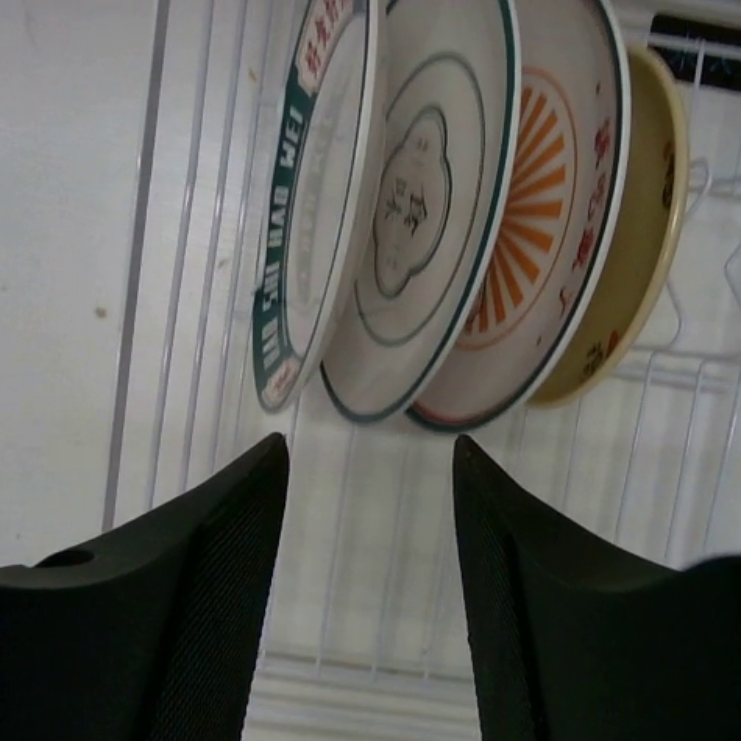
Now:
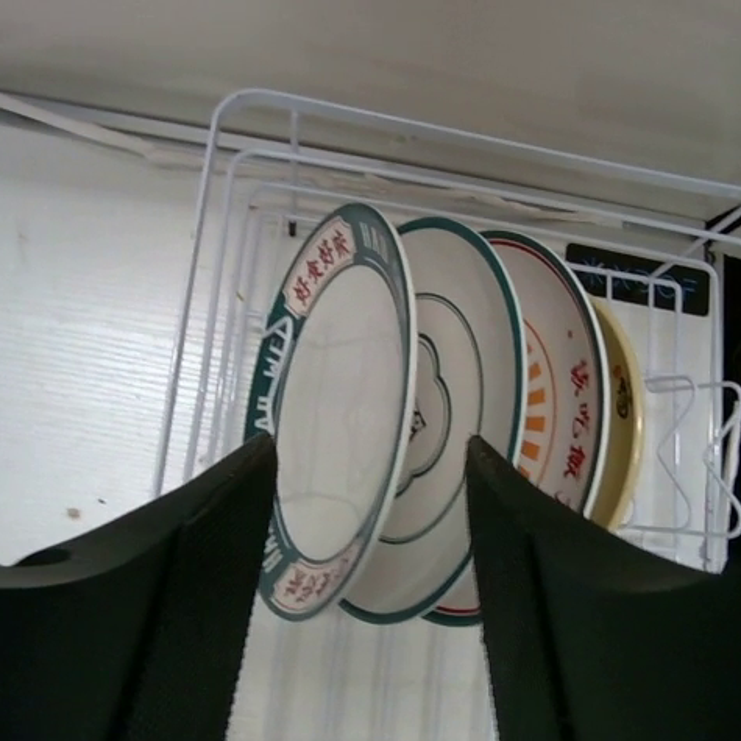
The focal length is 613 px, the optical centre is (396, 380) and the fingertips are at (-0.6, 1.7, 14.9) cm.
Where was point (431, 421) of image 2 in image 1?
[432, 210]
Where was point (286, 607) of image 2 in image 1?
[270, 402]
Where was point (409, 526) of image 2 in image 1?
[399, 328]
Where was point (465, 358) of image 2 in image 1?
[471, 131]
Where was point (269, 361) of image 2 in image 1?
[285, 148]
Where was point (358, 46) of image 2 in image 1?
out of view
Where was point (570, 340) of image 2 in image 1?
[597, 97]
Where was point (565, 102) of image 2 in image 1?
out of view
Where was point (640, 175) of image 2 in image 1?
out of view
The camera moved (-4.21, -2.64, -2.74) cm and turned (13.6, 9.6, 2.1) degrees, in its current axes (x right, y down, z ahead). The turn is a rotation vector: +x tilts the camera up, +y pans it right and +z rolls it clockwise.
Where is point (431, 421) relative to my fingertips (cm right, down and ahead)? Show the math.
Same point in image 1: (432, 210)
Lens distortion: small
Without the rotation = (432, 210) rotated by (-13.6, -9.6, -2.1) degrees = (326, 360)
Shift in x = 326 − 431 = -105 px
Pixels from centre = 326 − 396 = -70 px
Depth = (focal length × move right − pixels from centre × move ahead) ÷ shift = (613 × (-4.21) − (-70) × (-2.74)) ÷ (-105) = (-2580.73 − 191.8) ÷ (-105) = -2772.53 ÷ (-105) = 26.4 cm
Right of the camera = (x − centre x) × depth ÷ focal length = (431 − 396) × 26.4 ÷ 613 = 1.5 cm
Down from the camera = (y − centre y) × depth ÷ focal length = (421 − 380) × 26.4 ÷ 613 = 1.8 cm
From the fingertips = (right, down, depth) − fingertips = (1.5, 1.8, 26.4) − (-0.6, 1.7, 14.9) = (2.1, 0.1, 11.5) cm
Between the fingers? no
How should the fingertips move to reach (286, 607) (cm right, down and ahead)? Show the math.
Same point in image 1: (270, 402)
Lens distortion: small
Without the rotation = (270, 402) rotated by (-13.6, -9.6, -2.1) degrees = (154, 564)
Shift in x = 154 − 286 = -132 px
Pixels from centre = 154 − 396 = -242 px
Depth = (focal length × move right − pixels from centre × move ahead) ÷ shift = (613 × (-4.21) − (-242) × (-2.74)) ÷ (-132) = (-2580.73 − 663.08) ÷ (-132) = -3243.81 ÷ (-132) = 24.6 cm
Right of the camera = (x − centre x) × depth ÷ focal length = (286 − 396) × 24.6 ÷ 613 = -4.4 cm
Down from the camera = (y − centre y) × depth ÷ focal length = (607 − 380) × 24.6 ÷ 613 = 9.1 cm
From the fingertips = (right, down, depth) − fingertips = (-4.4, 9.1, 24.6) − (-0.6, 1.7, 14.9) = (-3.8, 7.4, 9.7) cm
Between the fingers? no
